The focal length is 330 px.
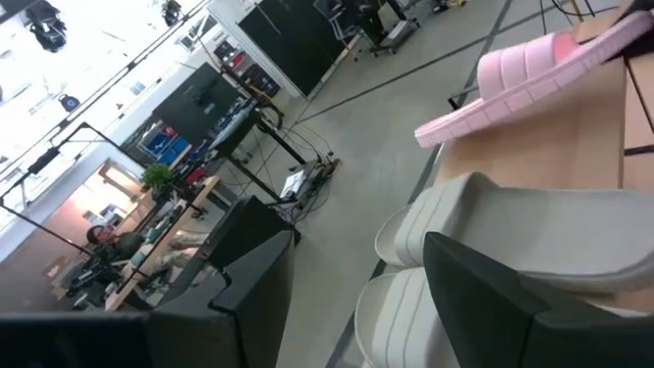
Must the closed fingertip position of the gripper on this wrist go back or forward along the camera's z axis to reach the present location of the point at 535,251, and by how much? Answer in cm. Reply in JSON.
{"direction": "forward", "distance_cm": 14.7}

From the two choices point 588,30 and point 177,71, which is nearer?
point 588,30

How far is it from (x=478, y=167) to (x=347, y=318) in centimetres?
166.9

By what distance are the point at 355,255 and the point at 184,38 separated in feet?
13.722

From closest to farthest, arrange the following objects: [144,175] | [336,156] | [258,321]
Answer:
1. [258,321]
2. [144,175]
3. [336,156]

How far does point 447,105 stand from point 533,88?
2.440 m

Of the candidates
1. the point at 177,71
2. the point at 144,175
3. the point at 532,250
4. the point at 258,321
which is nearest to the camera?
the point at 258,321

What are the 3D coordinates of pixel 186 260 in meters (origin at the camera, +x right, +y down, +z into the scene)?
(-1.170, 0.595, 2.690)

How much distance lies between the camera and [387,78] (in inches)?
152.80

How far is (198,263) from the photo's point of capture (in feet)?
8.345

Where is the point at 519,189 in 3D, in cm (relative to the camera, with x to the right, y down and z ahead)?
(17.6, 0.2, 30.5)

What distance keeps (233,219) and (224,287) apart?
2.549 metres

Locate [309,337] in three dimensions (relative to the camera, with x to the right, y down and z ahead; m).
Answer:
(-0.126, 0.912, 1.998)

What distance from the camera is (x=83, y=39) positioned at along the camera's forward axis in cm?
385.0

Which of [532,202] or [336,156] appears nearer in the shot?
[532,202]

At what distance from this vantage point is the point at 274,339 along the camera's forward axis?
0.085 metres

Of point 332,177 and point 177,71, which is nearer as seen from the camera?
point 332,177

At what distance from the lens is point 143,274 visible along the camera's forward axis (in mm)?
2473

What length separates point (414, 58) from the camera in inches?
145.61

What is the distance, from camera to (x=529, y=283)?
6.9 cm

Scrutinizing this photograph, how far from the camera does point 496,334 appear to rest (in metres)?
0.068

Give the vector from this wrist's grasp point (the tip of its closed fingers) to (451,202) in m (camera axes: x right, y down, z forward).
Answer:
(0.101, -0.005, 0.193)

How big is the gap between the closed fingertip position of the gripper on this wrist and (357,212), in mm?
2438

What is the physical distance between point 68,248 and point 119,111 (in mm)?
1881

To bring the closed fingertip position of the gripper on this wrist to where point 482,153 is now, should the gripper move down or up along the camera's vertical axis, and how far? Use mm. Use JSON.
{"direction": "up", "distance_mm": 61}

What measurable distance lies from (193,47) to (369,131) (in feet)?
10.202

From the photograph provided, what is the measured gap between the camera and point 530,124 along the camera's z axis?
1.300ft
